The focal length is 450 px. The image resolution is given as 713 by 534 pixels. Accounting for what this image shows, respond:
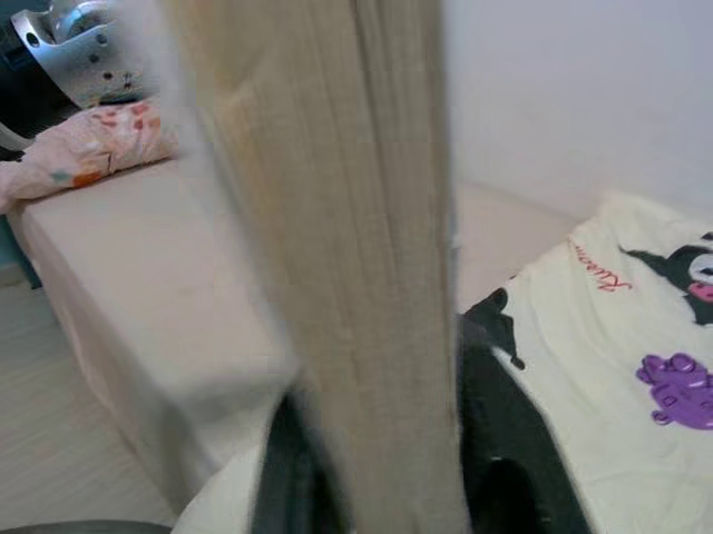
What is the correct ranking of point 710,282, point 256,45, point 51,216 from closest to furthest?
point 256,45 → point 710,282 → point 51,216

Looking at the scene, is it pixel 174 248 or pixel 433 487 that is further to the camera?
pixel 174 248

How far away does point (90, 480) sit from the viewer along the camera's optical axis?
3.304 ft

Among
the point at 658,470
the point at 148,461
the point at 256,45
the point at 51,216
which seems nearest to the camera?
the point at 256,45

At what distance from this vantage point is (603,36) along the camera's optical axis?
813 millimetres

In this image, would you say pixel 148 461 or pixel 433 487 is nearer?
pixel 433 487

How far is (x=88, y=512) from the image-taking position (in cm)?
94.8

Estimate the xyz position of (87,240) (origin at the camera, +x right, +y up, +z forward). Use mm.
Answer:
(-548, 42, 918)

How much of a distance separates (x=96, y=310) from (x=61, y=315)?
22.4cm

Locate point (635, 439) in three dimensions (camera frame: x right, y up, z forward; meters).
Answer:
(0.325, -0.208, 0.519)

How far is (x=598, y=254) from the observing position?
2.492 feet

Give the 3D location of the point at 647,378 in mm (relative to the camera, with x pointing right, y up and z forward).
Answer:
(375, -151, 575)

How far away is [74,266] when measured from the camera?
860mm

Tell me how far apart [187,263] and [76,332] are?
0.891 feet

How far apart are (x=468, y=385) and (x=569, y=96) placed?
94.6 centimetres

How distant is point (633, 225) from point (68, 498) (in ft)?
4.196

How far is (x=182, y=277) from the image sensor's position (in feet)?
2.758

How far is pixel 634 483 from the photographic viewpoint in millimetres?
470

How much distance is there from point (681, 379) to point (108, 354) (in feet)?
2.891

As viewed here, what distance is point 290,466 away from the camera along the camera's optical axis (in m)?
0.063

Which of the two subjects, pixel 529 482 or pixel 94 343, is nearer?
pixel 529 482

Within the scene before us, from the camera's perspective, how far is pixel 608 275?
0.726m

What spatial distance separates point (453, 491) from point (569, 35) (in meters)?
0.972
